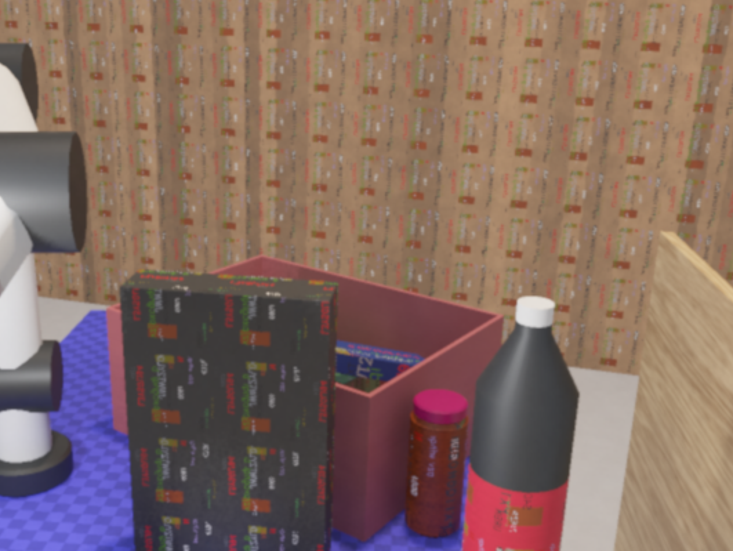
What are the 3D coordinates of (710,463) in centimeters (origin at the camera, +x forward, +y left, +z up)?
(122.7, -46.0, -25.2)

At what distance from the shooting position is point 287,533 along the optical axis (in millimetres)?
873

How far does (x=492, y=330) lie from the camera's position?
43.80 inches

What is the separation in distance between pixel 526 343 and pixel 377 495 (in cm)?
29.2

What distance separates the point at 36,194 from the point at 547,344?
42.3 centimetres

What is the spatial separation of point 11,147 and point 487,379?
425 mm

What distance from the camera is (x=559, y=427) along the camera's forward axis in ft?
2.476

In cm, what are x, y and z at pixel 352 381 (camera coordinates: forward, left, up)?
(117.3, 1.8, -14.0)

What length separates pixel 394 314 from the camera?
4.014 feet

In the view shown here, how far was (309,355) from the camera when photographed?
2.662ft

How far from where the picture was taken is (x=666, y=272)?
146.1 centimetres

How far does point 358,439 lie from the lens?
0.919 m

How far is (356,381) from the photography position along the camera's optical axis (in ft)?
3.874

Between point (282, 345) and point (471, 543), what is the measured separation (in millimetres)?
247

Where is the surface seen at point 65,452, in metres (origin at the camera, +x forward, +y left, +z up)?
(1.030, 0.353, -0.208)

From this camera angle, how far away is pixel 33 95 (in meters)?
0.915
